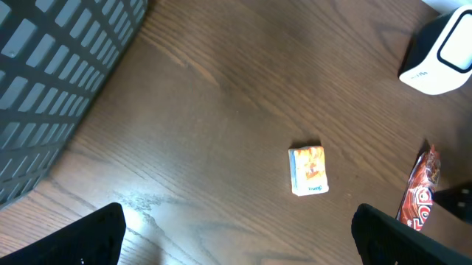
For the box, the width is 0.053 m.
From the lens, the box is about 0.378 m away.
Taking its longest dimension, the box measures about 0.077 m.
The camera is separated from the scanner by 0.381 m.
